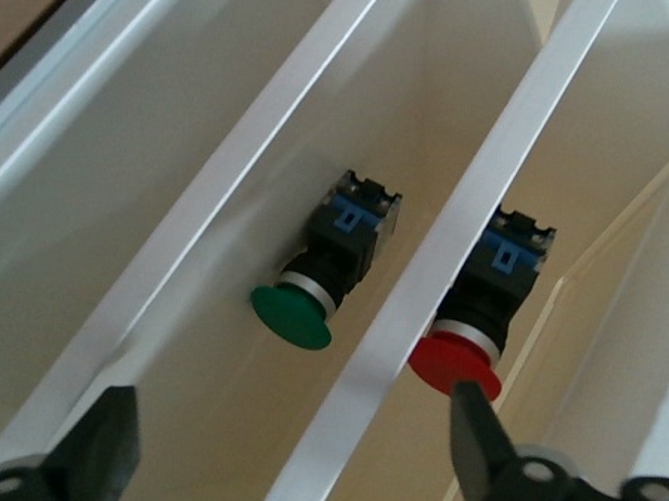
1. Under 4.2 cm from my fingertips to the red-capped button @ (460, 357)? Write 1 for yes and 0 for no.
0
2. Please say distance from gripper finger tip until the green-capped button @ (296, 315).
Approx. 7.7 cm.
